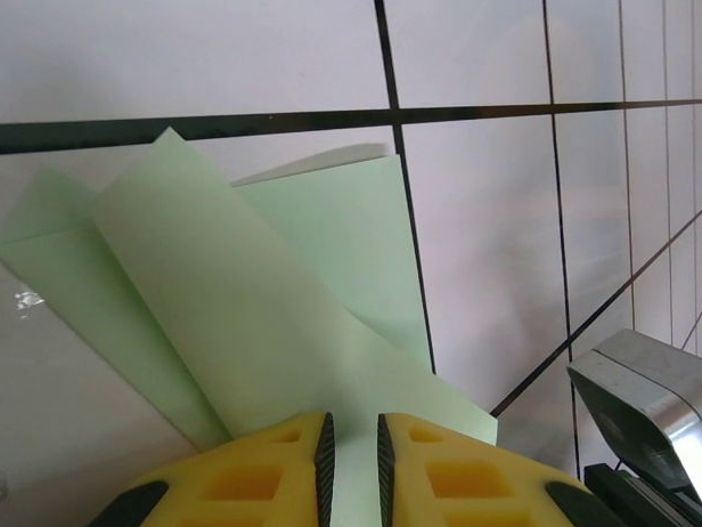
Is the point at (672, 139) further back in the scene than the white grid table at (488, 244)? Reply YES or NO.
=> YES
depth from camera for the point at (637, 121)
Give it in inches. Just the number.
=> 10.5
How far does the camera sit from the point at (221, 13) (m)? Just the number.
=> 0.081
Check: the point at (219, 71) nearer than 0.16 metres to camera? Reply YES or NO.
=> YES
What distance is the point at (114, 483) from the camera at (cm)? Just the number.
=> 7.0
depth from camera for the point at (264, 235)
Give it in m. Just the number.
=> 0.081
